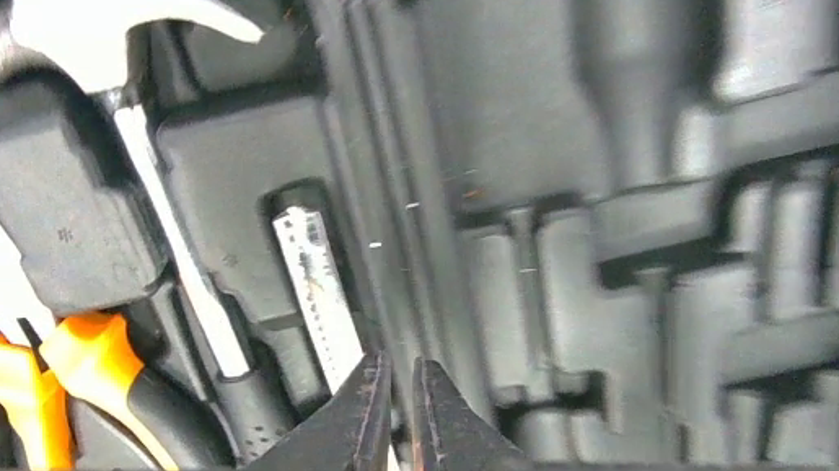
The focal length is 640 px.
Give the horizontal offset in the image from the fingertips to the hammer located at column 116, row 23.
[a] 6.0 centimeters to the left [b] 6.0 centimeters to the right
a
How far in the gripper's pointing direction does the hammer located at column 116, row 23 lie beyond the fingertips?
[a] 2.6 centimeters [b] 15.4 centimeters [c] 8.5 centimeters [d] 4.7 centimeters
d
